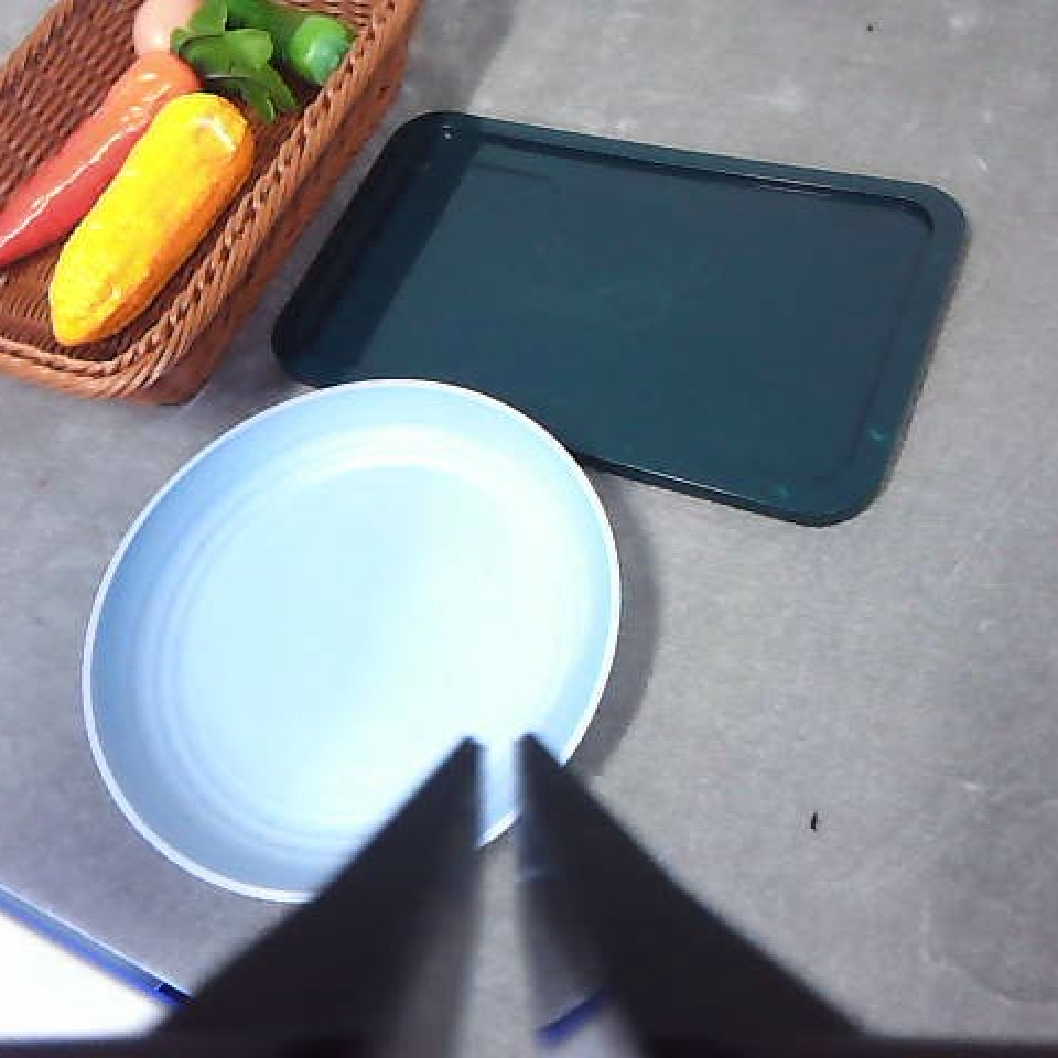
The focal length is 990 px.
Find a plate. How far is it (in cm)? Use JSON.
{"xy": [373, 583], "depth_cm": 38.3}
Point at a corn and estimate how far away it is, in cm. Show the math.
Pixel: (192, 159)
Endpoints: (61, 343), (232, 105)
Size in pixels = √((232 - 61)² + (343 - 105)²) = 293 px
Real size ≈ 13.4 cm
Distance = focal length × real size / size in pixels = 990 × 13.4 / 293 = 45.3 cm
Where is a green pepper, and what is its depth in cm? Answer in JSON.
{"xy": [314, 42], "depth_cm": 44.4}
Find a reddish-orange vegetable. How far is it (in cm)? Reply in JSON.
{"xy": [69, 181], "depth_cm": 47.2}
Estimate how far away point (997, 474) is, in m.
0.352
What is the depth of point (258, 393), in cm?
43.8
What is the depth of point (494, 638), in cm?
36.2
